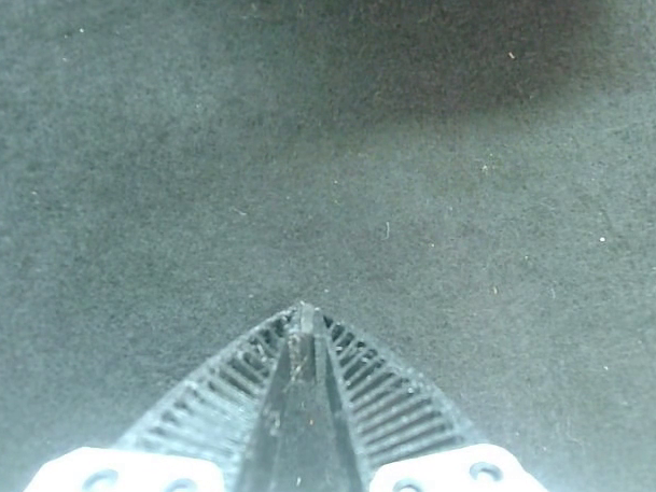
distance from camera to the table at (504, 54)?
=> Maybe 15.2cm.
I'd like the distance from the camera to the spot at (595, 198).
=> That's 14.6cm.
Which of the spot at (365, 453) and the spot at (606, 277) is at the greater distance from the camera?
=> The spot at (606, 277) is further.
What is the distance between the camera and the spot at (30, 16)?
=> Estimated at 16.2cm.
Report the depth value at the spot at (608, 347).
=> Roughly 14.2cm from the viewpoint.
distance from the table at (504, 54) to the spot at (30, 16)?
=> approx 15.5cm
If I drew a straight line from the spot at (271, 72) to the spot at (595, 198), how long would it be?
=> I'd say 10.6cm.
